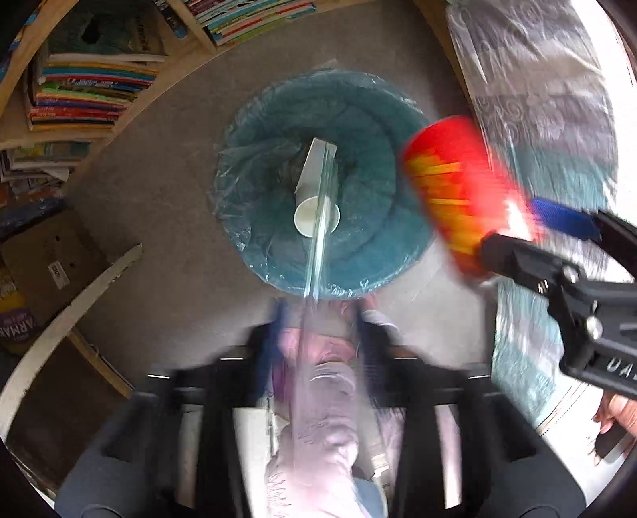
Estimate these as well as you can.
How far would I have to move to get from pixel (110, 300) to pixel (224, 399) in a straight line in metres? 0.733
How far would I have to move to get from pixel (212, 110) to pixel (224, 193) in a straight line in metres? 0.323
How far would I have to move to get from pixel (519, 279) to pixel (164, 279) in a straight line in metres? 0.639
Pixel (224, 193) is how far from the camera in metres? 0.215
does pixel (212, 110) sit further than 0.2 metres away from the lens Yep
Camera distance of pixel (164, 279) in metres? 0.520
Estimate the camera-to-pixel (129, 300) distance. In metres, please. 0.526
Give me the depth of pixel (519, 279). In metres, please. 0.075
